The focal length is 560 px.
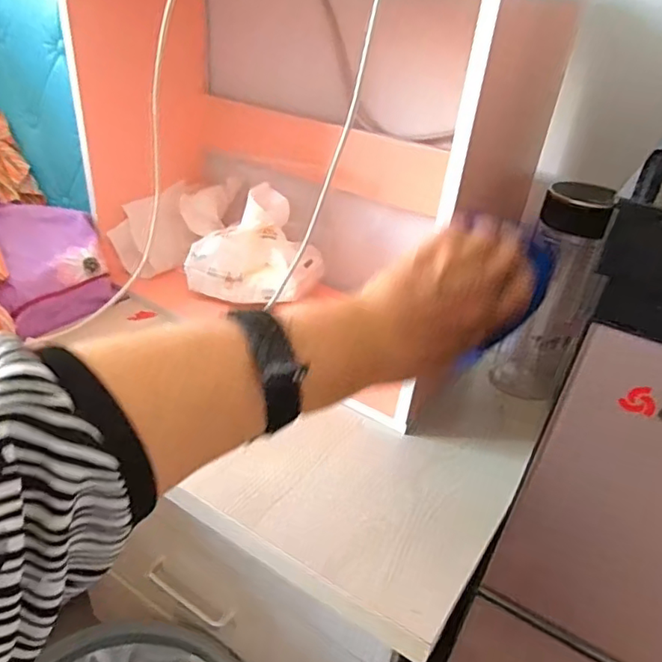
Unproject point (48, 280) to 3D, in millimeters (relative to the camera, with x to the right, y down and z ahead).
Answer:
(-276, -47, 554)

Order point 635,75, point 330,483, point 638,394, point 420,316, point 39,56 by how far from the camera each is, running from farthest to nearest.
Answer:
point 39,56 → point 635,75 → point 330,483 → point 420,316 → point 638,394

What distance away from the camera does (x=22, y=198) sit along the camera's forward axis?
27.55 inches

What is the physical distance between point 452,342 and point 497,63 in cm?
16.2

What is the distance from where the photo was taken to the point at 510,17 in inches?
13.21

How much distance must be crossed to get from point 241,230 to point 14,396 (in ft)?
1.314

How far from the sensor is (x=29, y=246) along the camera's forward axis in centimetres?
60.0

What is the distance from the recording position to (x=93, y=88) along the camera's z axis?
1.873 feet

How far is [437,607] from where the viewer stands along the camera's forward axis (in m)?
0.333

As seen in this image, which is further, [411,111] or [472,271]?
[411,111]

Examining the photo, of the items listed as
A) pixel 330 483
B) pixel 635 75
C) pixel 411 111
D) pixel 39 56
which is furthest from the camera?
pixel 39 56

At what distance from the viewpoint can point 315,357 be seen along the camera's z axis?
0.957 ft

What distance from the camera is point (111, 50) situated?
0.569 meters

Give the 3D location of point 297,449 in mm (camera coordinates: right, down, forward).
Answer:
(-27, 97, 446)

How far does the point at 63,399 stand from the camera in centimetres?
21.1

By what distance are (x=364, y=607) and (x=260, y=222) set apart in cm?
39.0

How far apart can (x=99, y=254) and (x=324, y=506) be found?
1.288 ft

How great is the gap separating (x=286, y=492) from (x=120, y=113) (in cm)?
43.2

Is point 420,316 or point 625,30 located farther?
point 625,30

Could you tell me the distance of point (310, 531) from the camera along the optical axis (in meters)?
0.375

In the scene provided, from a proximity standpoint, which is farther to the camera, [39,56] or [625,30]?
[39,56]

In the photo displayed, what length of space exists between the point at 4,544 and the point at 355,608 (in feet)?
0.721

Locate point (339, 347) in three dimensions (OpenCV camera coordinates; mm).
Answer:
(5, 10, 299)
